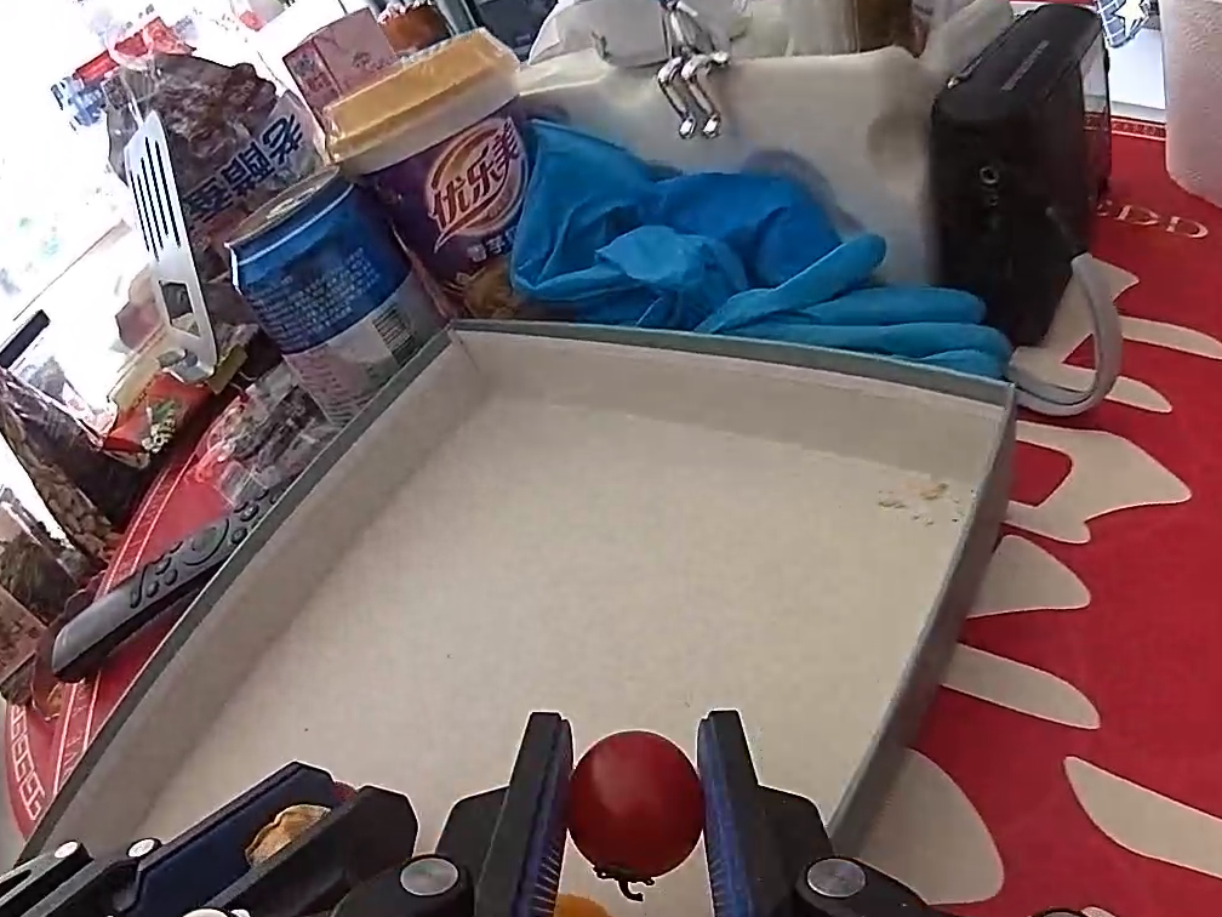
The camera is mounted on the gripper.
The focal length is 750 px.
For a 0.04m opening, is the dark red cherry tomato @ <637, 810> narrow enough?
yes

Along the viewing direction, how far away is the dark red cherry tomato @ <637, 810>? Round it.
11cm

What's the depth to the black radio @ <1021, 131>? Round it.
16cm

